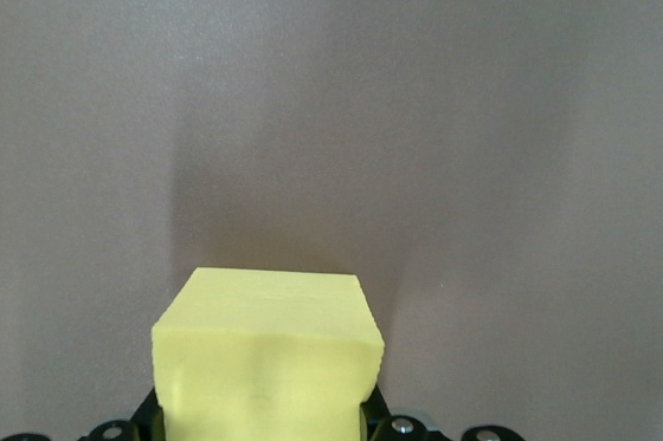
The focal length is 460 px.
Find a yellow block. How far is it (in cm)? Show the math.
Location: (268, 356)
Endpoints: (155, 383), (374, 383)
Size in the image = 374 − 155 = 219 px
Physical size ≈ 5.7 cm
Depth = focal length × physical size ÷ size in the image = 460 × 5.7 ÷ 219 = 12.0 cm
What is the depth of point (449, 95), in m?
0.172
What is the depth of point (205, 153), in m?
0.175
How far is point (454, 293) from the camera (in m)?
0.185
